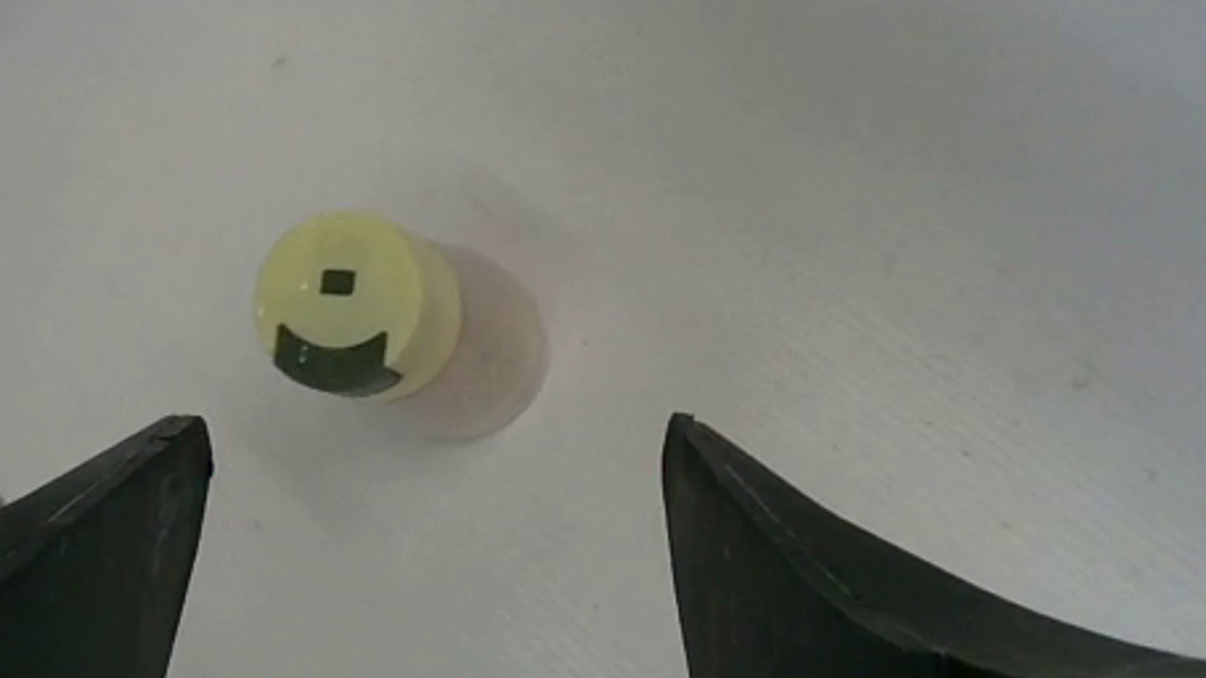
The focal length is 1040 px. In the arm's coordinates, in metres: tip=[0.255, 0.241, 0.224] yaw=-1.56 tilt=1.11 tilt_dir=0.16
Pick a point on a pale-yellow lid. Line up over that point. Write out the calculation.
Pale-yellow lid: at (356, 300)
Spot straight below the gripper: (635, 494)
Gap right in the image ~ -0.055 m
Gap up in the image ~ 0.046 m
Image right, in the arm's axes = (cos(yaw), sin(yaw)) = (cos(-1.56), sin(-1.56)) = (0.011, -1.000)
Image up, in the arm's axes = (-sin(yaw), cos(yaw)) = (1.000, 0.011)
Move = gap right * image right + gap up * image up = -0.055 * (0.011, -1.000) + 0.046 * (1.000, 0.011) = (0.045, 0.056) m
Target = tip + move = (0.255, 0.241) + (0.045, 0.056) = (0.300, 0.297) m
Distance to move = sqrt(0.045**2 + 0.056**2) = 0.072 m
Already lined up (within 0.02 m)? 0.072 >= 0.02, so no
